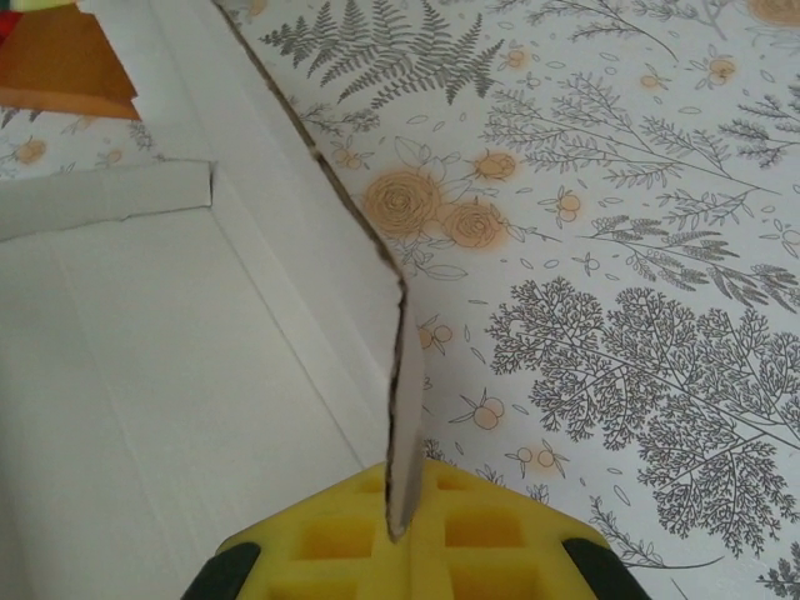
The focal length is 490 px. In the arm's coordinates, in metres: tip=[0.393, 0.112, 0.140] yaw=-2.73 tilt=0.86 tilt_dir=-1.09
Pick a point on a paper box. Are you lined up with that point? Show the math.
Paper box: pixel (204, 336)
Spot straight below the gripper: (429, 503)
Offset right in the image: about -0.105 m
Offset up in the image: about 0.074 m
Image right, in the arm's axes = (cos(yaw), sin(yaw)) = (cos(-2.73), sin(-2.73)) = (-0.916, -0.400)
Image up, in the arm's axes = (-sin(yaw), cos(yaw)) = (0.400, -0.916)
Move = offset right * image right + offset up * image up = -0.105 * (-0.916, -0.400) + 0.074 * (0.400, -0.916) = (0.126, -0.026) m
Goal = tip + move = (0.393, 0.112) + (0.126, -0.026) = (0.519, 0.086) m
Length of the move = sqrt(0.126^2 + (-0.026)^2) = 0.129 m
Lined up (within 0.02 m)? 0.129 >= 0.02, so no
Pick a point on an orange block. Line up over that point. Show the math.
Orange block: pixel (59, 63)
Spot straight below the gripper: (429, 503)
Offset right in the image: about -0.226 m
Offset up in the image: about 0.260 m
Image right, in the arm's axes = (cos(yaw), sin(yaw)) = (cos(-2.73), sin(-2.73)) = (-0.916, -0.400)
Image up, in the arm's axes = (-sin(yaw), cos(yaw)) = (0.400, -0.916)
Move = offset right * image right + offset up * image up = -0.226 * (-0.916, -0.400) + 0.260 * (0.400, -0.916) = (0.311, -0.148) m
Goal = tip + move = (0.393, 0.112) + (0.311, -0.148) = (0.704, -0.036) m
Length of the move = sqrt(0.311^2 + (-0.148)^2) = 0.344 m
Lined up already (within 0.02 m)? 0.344 >= 0.02, so no
